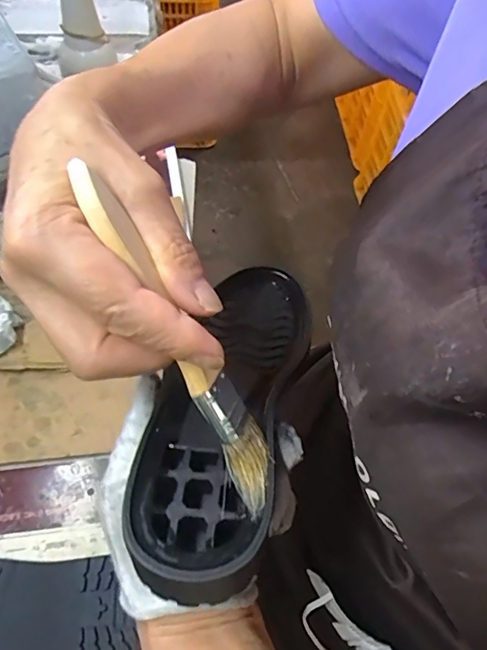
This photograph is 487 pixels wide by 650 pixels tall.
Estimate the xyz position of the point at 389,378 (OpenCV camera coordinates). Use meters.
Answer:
(0.053, 0.019, 0.175)

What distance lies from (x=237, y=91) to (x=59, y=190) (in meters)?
0.182

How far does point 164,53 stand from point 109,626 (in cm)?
34.5

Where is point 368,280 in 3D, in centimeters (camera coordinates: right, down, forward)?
(5.2, -1.9, 20.1)

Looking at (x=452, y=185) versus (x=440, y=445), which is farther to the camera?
(x=452, y=185)

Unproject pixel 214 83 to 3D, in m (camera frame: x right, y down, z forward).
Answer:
(-0.018, -0.145, 0.290)

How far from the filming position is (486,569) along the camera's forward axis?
164 millimetres

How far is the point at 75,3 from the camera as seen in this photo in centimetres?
55.1

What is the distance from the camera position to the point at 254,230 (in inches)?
63.14

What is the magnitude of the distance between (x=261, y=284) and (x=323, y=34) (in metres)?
0.165

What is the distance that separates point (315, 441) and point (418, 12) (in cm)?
27.5

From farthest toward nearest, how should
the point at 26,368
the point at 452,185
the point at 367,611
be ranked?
1. the point at 26,368
2. the point at 367,611
3. the point at 452,185

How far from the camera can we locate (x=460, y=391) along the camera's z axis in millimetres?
147

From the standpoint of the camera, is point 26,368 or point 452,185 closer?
point 452,185

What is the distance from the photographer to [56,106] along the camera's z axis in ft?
0.661

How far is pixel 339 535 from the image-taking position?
328mm

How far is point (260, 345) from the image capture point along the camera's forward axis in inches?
11.39

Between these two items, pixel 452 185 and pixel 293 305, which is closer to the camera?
pixel 452 185

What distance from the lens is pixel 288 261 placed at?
152.2 centimetres

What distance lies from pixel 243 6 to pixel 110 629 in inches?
16.29

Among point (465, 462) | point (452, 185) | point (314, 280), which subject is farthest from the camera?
point (314, 280)

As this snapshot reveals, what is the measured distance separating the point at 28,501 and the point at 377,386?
290 mm

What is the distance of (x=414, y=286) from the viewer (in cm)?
18.8
